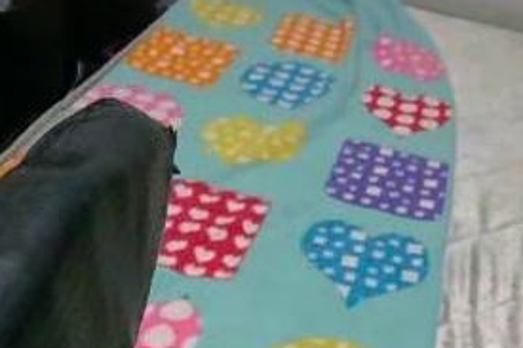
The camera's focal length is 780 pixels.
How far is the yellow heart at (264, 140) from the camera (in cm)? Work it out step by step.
Physical size ≈ 11.3 cm
Opposite edges: (206, 140), (305, 140)
Apparent size = 305 − 206 = 99 px
Depth = focal length × physical size ÷ apparent size = 780 × 11.3 ÷ 99 = 89.0 cm
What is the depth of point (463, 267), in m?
0.75
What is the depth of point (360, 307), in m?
0.68
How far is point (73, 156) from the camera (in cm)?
7.8
